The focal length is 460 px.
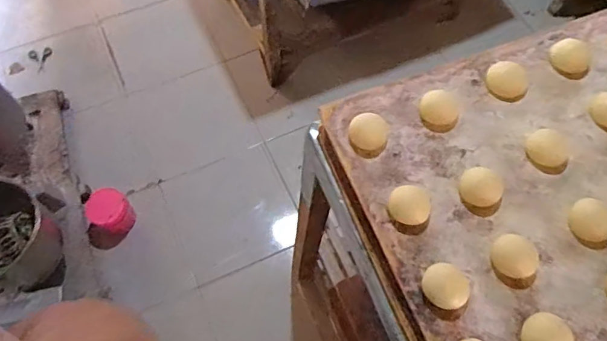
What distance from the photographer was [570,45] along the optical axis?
66.7cm

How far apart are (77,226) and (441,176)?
4.356ft

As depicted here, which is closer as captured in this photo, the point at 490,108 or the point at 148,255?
the point at 490,108

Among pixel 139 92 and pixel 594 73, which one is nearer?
pixel 594 73

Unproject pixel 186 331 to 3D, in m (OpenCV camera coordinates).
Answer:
(-0.394, 0.542, 1.527)

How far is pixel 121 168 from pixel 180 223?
0.341 m

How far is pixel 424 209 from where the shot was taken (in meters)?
0.572

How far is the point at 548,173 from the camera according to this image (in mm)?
613

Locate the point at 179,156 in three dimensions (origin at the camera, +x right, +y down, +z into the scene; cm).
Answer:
(-47.9, -5.3, 176.9)

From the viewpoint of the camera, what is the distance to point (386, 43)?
1886 millimetres

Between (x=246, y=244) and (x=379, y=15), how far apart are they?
1.018 metres

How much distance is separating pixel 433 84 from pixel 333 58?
1254 millimetres

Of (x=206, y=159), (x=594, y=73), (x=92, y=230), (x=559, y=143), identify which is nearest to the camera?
(x=559, y=143)

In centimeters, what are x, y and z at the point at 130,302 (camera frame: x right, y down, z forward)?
(-58.5, 44.7, 153.1)

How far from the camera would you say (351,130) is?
62.0 centimetres

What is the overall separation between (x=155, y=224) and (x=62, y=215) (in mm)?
299

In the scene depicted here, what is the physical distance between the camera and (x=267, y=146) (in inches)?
68.19

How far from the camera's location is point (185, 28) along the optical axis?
6.340ft

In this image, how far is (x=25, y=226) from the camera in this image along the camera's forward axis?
1.308 metres

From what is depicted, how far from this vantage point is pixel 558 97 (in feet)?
2.162

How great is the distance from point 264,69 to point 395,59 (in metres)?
0.547

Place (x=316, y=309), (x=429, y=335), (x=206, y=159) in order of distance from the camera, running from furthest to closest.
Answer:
1. (x=206, y=159)
2. (x=316, y=309)
3. (x=429, y=335)

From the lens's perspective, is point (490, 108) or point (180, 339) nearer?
point (490, 108)
